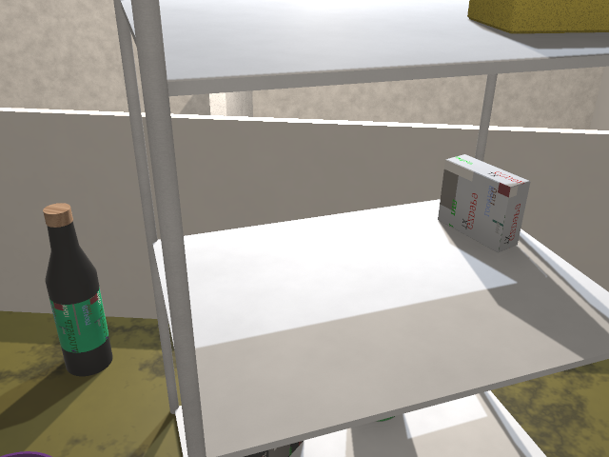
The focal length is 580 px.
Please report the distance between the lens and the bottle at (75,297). 717 mm
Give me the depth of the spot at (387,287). 532 mm
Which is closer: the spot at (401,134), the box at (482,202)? the box at (482,202)
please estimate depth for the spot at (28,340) 838 mm
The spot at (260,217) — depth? 1032 mm
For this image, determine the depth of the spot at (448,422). 694 mm
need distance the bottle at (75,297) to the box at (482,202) 492 mm
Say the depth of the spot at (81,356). 758 mm
